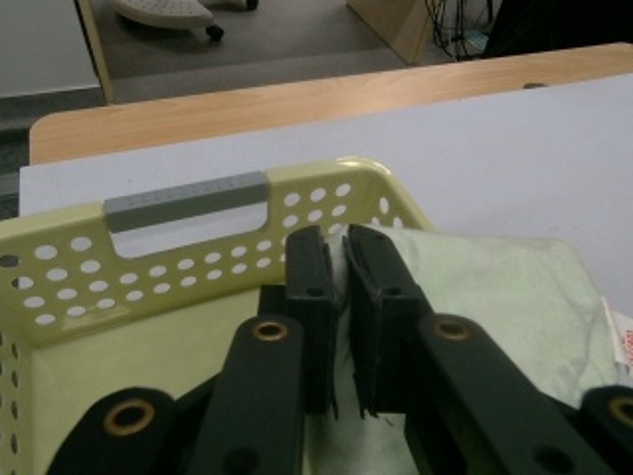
Which is closest to the camera between point (511, 276) and point (618, 287)?
Answer: point (511, 276)
Please estimate how far point (370, 151) lies from point (254, 371).
Answer: 13.1 inches
Camera-to-point (254, 371) range?
Answer: 2.4 inches
Let me know the depth of point (370, 151).
Answer: 14.8 inches
Which one's nearer, point (184, 230) or point (390, 54)?
Answer: point (184, 230)
